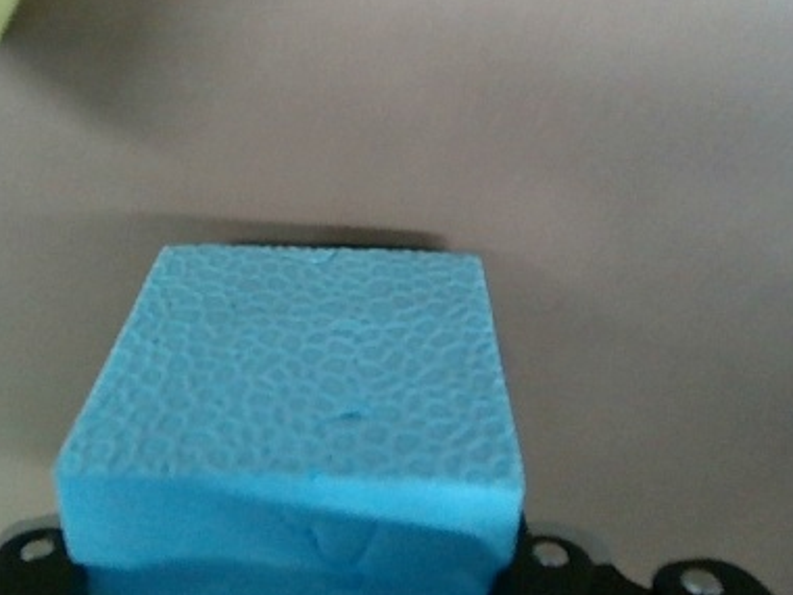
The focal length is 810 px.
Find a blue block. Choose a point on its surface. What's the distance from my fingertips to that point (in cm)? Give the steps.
Where the fingertips would meet: pixel (314, 502), depth: about 16.4 cm
Blue block: pixel (291, 458), depth: about 10.3 cm
Forward = object depth - fingertip depth = 10.3 - 16.4 = -6.1 cm
Right of the fingertips: about 0.1 cm
Down from the fingertips: about -2.9 cm
Distance = sqrt(forward^2 + right^2 + down^2) = sqrt((-6.1)^2 + 0.1^2 + (-2.9)^2) = 6.8 cm
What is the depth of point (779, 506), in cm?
17.7
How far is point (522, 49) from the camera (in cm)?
14.5
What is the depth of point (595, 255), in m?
0.159
